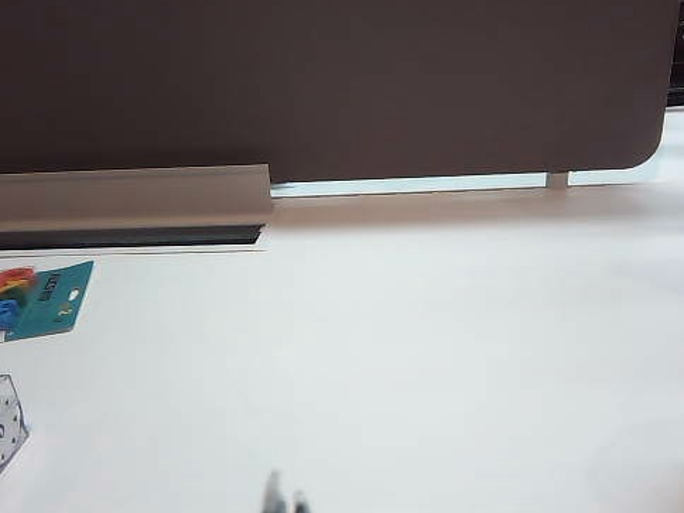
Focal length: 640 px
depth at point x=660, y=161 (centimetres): 77
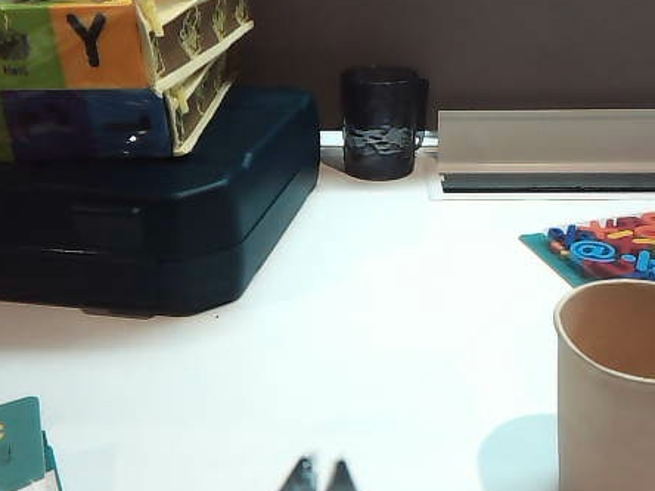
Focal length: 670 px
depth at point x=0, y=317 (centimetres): 47
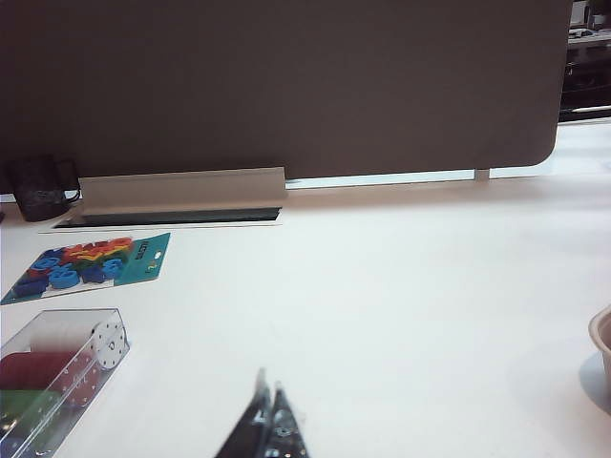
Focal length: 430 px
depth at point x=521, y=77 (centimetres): 63
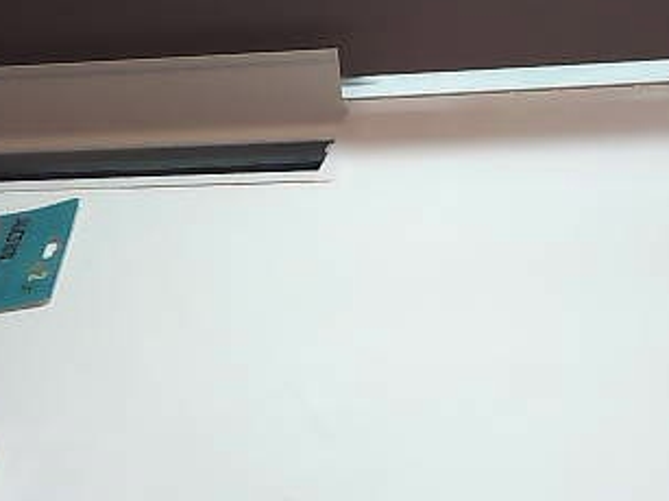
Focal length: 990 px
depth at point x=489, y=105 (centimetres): 71
